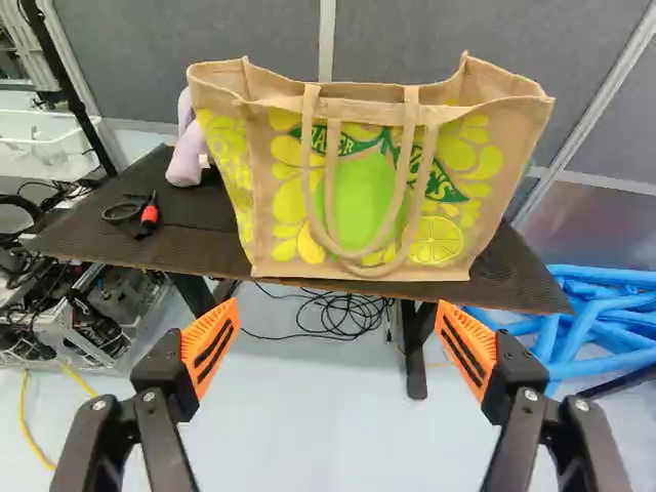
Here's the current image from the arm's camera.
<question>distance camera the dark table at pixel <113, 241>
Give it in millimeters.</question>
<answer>approx. 460 mm</answer>
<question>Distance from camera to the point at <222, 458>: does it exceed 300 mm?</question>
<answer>yes</answer>
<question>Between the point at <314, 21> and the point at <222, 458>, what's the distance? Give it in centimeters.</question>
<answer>approx. 124.2 cm</answer>
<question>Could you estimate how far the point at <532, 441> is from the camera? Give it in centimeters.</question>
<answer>approx. 8.8 cm</answer>
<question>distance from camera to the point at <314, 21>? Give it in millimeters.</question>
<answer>approx. 639 mm</answer>
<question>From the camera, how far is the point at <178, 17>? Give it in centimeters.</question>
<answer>approx. 68.8 cm</answer>
